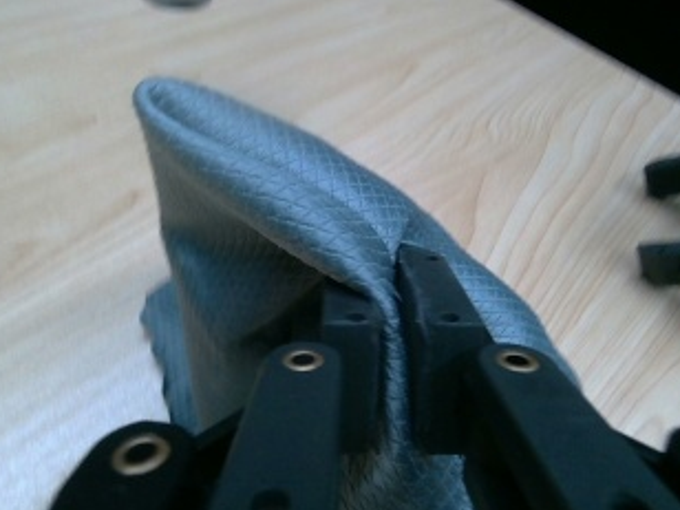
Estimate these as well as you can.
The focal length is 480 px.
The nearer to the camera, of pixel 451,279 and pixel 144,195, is pixel 451,279.
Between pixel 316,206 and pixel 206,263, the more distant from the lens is pixel 206,263.
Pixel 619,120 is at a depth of three hundred forty-one millimetres.
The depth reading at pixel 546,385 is sixty-five millimetres.
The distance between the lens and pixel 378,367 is seventy-nine millimetres.
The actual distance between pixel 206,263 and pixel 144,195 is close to one hundred twenty-five millimetres.
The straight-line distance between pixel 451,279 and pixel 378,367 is twenty-three millimetres.
